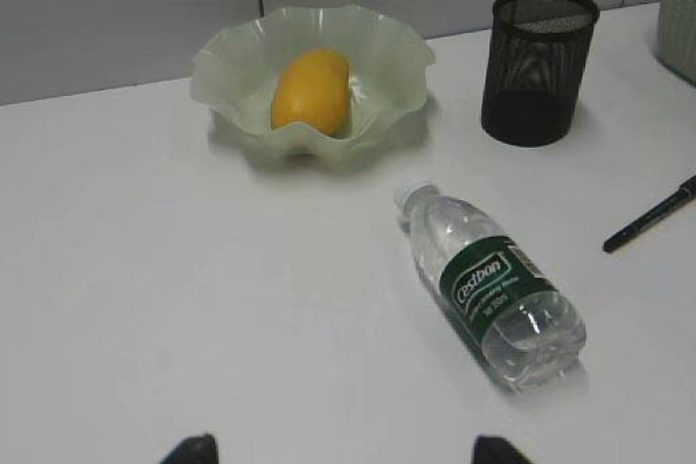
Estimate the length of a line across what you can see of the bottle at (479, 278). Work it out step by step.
Physical span ~ 5.6 cm
Edge pixels: (446, 304), (518, 249)
Apparent span = sqrt((518 - 446)**2 + (304 - 249)**2) = 91 px
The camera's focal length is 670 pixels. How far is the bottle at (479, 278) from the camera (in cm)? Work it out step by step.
Distance from the camera = focal length * physical span / apparent span = 670 * 5.6 / 91 = 41.2 cm
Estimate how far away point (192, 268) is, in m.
0.50
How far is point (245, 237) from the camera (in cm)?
52.3
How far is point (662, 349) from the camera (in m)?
0.43
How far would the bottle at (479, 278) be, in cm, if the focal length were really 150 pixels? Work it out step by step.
Distance from the camera = focal length * physical span / apparent span = 150 * 5.6 / 91 = 9.2 cm
